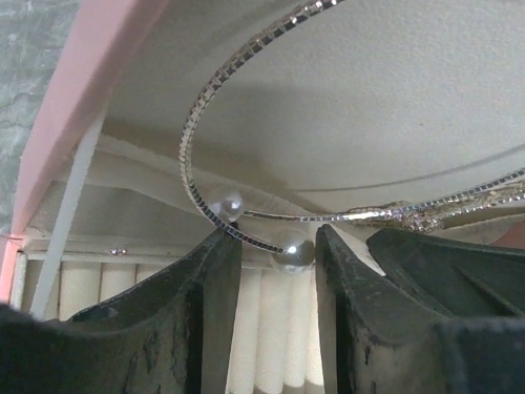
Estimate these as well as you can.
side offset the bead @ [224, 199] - Left 16 millimeters
